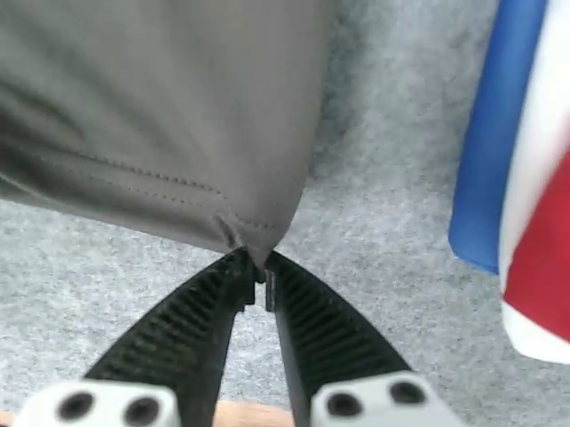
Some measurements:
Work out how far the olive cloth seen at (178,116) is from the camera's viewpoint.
5.0 in.
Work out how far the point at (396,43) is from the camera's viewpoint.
4.6 in.
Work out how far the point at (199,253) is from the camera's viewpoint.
6.5 in.
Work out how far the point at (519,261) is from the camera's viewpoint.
4.0 in.
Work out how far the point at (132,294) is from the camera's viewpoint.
7.1 in.
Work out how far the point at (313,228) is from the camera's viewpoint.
6.1 in.
